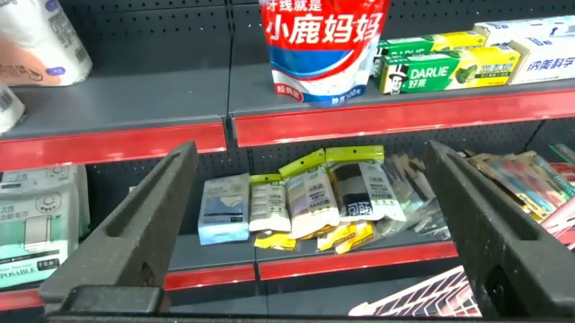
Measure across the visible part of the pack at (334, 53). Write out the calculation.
Actual size ≈ 12.5 cm
Endpoints: (269, 53), (375, 53)
Apparent size = 375 - 269 = 106 px
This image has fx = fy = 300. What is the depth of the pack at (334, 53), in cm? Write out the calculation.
Distance from the camera = focal length × actual size / apparent size = 300 × 12.5 / 106 = 35.4 cm
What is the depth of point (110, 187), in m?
0.81
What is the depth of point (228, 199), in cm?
74.6
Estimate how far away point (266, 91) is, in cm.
41.5
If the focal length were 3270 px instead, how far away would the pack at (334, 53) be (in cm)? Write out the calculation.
Distance from the camera = focal length × actual size / apparent size = 3270 × 12.5 / 106 = 385.6 cm
